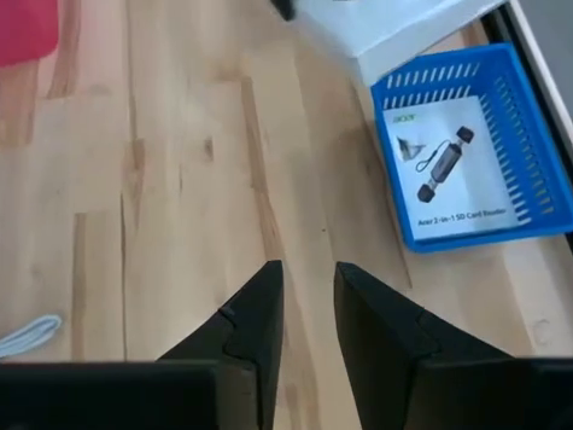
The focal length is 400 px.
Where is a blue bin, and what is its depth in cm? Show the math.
Pixel: (479, 71)
Edge pixels: (387, 169), (547, 131)
Apparent size = √((547 - 387)² + (169 - 131)²) = 164 px
Real size ≈ 11.7 cm
Depth = focal length × real size / apparent size = 400 × 11.7 / 164 = 28.5 cm
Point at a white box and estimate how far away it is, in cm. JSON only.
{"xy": [372, 32], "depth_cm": 14.0}
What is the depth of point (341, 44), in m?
0.15
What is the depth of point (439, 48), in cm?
37.5
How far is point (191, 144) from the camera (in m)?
0.36
